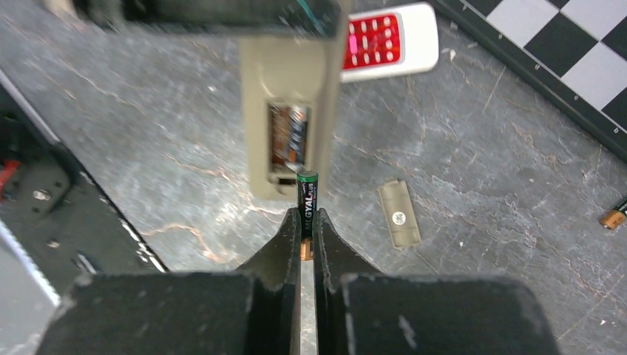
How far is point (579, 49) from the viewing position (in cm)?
23.2

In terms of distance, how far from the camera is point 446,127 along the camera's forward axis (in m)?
0.270

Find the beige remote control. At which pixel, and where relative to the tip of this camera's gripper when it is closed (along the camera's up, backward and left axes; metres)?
(287, 126), offset (0.044, -0.021, 0.011)

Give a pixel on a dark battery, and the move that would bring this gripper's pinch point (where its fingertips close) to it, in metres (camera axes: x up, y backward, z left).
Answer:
[307,197], offset (0.009, 0.015, 0.000)

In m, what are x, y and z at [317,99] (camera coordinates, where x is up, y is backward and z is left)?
(0.039, -0.157, -0.003)

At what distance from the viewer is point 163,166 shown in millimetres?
323

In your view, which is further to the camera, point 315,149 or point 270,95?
point 315,149

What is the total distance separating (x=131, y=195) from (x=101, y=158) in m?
0.053

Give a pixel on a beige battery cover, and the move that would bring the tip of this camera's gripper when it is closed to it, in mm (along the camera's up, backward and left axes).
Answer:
(400, 214), offset (-14, -126, -78)

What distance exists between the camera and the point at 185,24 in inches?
4.71

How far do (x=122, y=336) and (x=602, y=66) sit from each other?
317 millimetres

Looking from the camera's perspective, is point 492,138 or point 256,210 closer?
point 492,138

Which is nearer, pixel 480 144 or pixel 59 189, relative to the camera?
pixel 480 144

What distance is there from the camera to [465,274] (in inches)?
10.50

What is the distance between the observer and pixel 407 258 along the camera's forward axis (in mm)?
277

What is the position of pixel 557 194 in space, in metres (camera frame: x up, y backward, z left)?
(-0.012, -0.254, -0.196)

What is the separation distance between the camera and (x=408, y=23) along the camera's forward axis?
0.850 feet

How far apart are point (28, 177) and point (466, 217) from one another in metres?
0.445

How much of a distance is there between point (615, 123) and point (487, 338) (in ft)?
0.944

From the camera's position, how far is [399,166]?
0.910 ft
